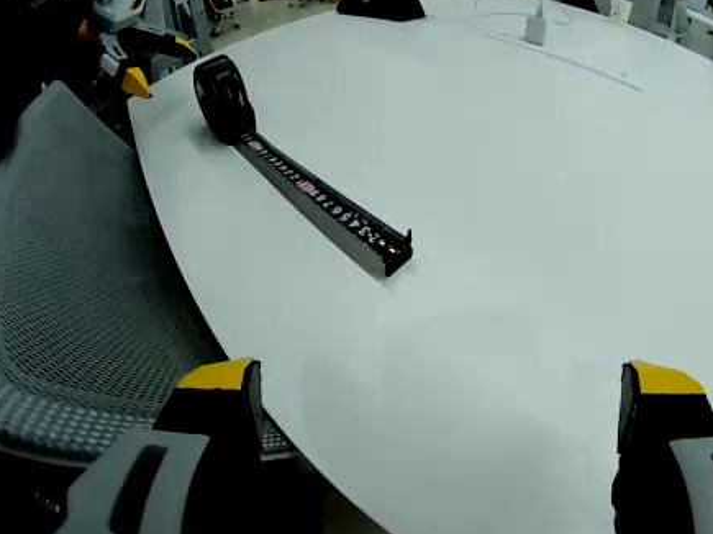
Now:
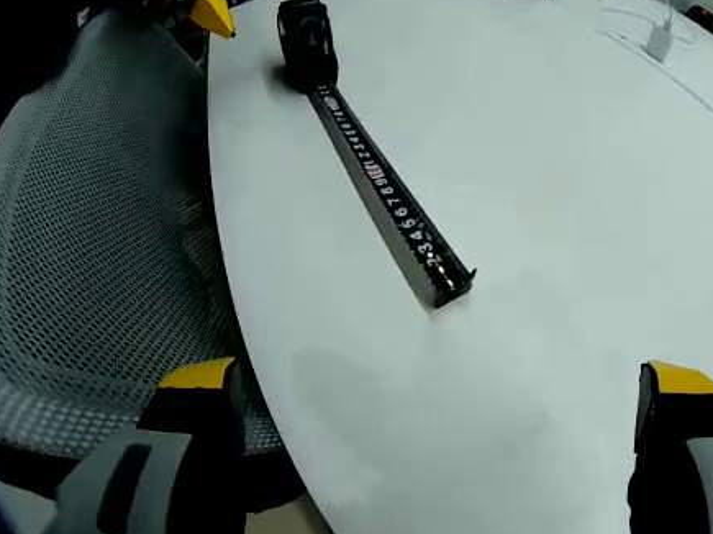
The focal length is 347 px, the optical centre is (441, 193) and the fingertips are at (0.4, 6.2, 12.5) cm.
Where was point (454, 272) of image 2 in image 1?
[394, 241]
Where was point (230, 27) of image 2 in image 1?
[151, 94]
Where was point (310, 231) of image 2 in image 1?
[262, 248]
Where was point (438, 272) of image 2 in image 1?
[380, 246]
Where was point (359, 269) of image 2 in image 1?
[313, 265]
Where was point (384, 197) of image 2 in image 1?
[319, 203]
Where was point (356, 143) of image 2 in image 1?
[285, 170]
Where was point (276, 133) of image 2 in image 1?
[210, 180]
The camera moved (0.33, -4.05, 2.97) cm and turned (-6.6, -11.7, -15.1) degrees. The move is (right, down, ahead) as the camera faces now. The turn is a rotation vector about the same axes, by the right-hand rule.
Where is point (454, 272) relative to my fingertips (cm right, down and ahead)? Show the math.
In image 1: (394, 241)
Lens distortion: small
Corrected for the turn = (394, 241) rotated by (6.6, 11.7, 15.1) degrees = (459, 196)
Disparity in y = 196 - 272 = -76 px
Pixels from centre = 196 - 193 = 3 px
Depth = (focal length * move down - pixels from centre * move ahead) / disparity = (347 * (-4.05) - 3 * 2.97) / (-76) = (-1405.35 - 8.91) / (-76) = -1414.26 / (-76) = 18.6 cm
Right of the camera = (x - centre x) * depth / focal length = (454 - 441) * 18.6 / 347 = 0.7 cm
Down from the camera = (y - centre y) * depth / focal length = (272 - 193) * 18.6 / 347 = 4.2 cm
From the fingertips = (right, down, depth) - fingertips = (0.7, 4.2, 18.6) - (0.4, 6.2, 12.5) = (0.3, -2.0, 6.1) cm
Would the fingertips close on that exact spot? no
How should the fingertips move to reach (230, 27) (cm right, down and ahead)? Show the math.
In image 1: (151, 94)
Lens distortion: too large to triangulate
Estimated depth: about 20.0 cm
Right of the camera: about -15.5 cm
Down from the camera: about -12.3 cm
From the fingertips = (right, down, depth) - fingertips = (-15.5, -12.3, 20.0) - (0.4, 6.2, 12.5) = (-15.9, -18.5, 7.5) cm
Would the fingertips close on that exact spot? no
